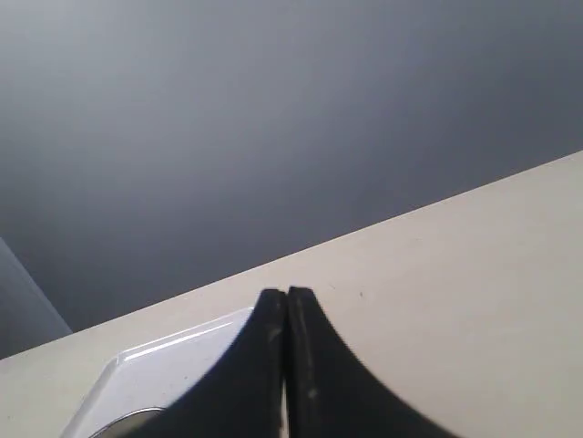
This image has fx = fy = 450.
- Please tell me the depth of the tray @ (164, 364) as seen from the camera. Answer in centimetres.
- 60.4 cm.
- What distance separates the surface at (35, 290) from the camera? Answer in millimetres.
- Maybe 1163 mm.
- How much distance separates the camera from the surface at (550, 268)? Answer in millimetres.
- Roughly 448 mm from the viewpoint.
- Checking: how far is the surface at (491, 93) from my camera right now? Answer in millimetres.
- It's about 841 mm away.
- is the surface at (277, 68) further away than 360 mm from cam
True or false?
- True
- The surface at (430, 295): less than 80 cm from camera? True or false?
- True
